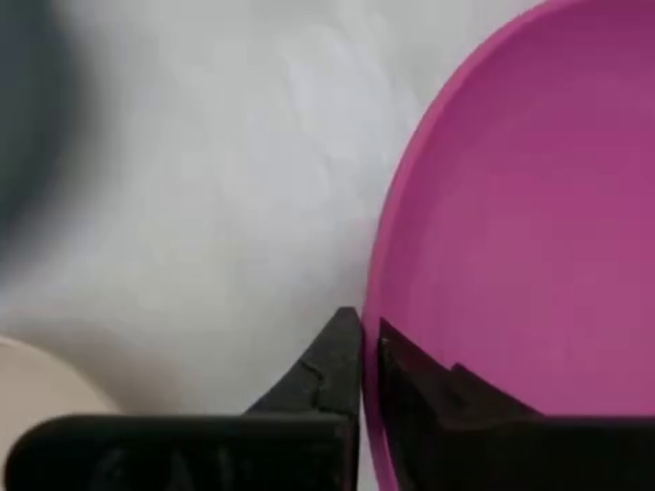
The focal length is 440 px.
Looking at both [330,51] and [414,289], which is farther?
[330,51]

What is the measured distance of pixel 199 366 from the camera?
7.73 inches

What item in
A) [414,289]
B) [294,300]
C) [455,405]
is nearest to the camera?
[455,405]

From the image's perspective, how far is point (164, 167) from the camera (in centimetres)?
20.7

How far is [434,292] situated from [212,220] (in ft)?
0.384

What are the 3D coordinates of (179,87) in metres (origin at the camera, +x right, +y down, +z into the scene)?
(-0.071, -0.075, 0.209)

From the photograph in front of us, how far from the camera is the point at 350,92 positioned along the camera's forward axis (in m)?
0.198

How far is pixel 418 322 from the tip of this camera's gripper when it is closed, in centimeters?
2.1

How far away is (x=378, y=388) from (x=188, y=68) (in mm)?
182

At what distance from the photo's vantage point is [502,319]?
127 millimetres

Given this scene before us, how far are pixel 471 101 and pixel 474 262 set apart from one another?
0.045 m

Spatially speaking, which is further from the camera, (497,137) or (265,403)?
(497,137)

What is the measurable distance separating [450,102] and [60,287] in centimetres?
19.4

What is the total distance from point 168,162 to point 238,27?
7.2 centimetres

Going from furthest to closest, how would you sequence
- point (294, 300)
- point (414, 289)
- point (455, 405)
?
point (294, 300) > point (414, 289) > point (455, 405)

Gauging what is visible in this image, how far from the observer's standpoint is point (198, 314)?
199mm

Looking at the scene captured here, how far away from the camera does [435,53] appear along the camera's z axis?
195mm

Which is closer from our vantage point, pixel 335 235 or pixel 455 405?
pixel 455 405

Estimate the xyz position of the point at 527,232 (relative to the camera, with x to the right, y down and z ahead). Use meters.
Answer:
(0.059, -0.004, 0.131)

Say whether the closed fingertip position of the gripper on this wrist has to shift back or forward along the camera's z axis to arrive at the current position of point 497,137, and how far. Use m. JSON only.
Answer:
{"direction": "forward", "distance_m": 0.020}

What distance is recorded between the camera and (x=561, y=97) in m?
0.132

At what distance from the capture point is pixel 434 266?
0.403 feet

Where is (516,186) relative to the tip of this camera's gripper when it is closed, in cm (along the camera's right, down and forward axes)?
(4.8, -3.7, 2.1)

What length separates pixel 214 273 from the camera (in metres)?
0.199

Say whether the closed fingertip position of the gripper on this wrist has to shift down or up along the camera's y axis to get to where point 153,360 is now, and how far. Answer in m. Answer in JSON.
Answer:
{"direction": "down", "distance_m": 0.034}

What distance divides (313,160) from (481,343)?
0.110m

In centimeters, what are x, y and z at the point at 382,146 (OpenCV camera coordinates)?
(2.4, -4.3, 19.5)
